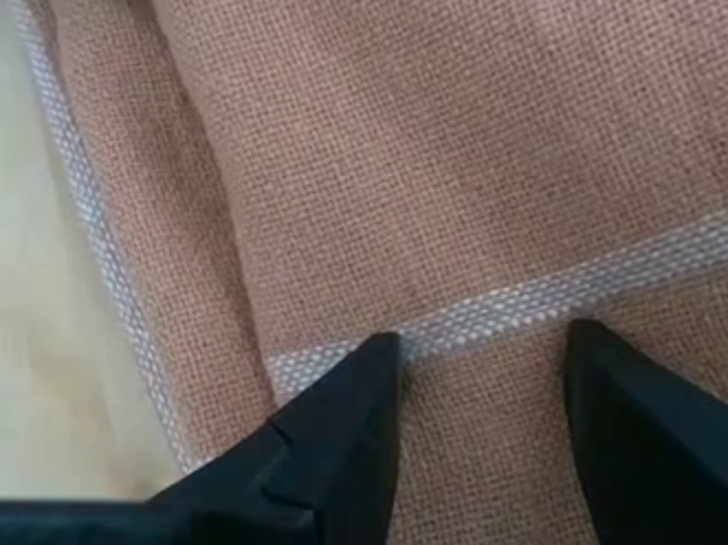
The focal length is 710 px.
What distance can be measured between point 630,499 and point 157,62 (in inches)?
4.06

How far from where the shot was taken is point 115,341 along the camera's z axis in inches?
4.99

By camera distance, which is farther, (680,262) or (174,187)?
(174,187)

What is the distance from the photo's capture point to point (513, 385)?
10.2cm

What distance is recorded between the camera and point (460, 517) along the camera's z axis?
4.06 inches

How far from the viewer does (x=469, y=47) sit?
0.099 meters

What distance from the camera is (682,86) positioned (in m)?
0.088

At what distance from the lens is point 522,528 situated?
0.101m

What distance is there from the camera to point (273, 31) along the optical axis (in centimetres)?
11.1

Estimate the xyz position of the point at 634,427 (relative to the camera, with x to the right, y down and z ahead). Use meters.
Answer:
(0.031, 0.018, 0.079)

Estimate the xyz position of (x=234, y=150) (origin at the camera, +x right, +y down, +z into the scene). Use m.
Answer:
(-0.020, -0.019, 0.113)

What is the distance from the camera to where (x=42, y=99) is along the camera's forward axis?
0.436 ft

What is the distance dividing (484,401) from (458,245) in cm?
2.3

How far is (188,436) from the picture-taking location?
0.119 metres

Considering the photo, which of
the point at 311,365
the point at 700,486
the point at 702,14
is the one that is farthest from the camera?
the point at 311,365

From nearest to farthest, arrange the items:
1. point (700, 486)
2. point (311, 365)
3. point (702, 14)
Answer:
1. point (700, 486)
2. point (702, 14)
3. point (311, 365)

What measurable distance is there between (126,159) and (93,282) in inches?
0.88

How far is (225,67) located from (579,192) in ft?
0.192

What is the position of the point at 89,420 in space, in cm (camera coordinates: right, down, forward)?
(-4.6, 2.5, 12.6)

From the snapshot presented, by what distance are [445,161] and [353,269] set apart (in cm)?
2.1

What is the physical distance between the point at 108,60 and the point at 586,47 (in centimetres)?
8.3

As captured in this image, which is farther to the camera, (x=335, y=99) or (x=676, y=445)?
(x=335, y=99)

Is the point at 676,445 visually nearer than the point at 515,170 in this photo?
Yes
